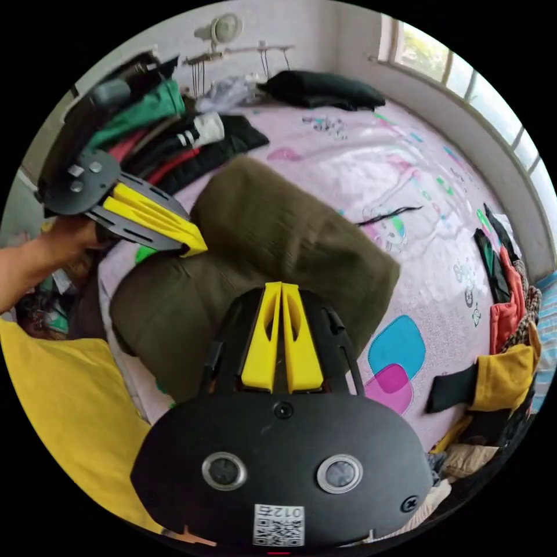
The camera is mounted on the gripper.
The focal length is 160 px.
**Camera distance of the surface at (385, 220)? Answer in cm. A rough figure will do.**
About 34 cm.

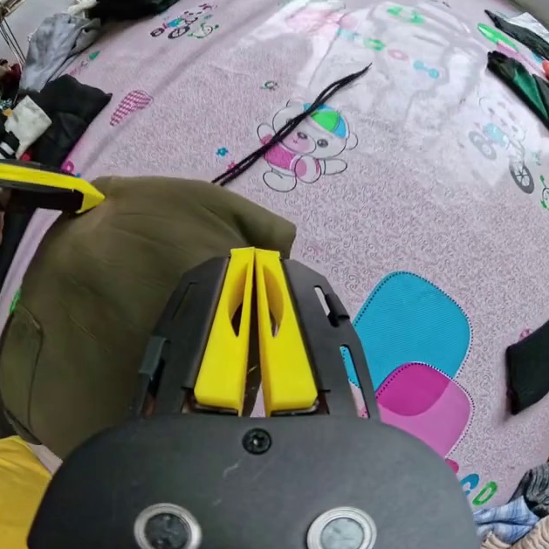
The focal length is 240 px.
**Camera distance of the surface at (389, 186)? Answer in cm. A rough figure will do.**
About 29 cm.

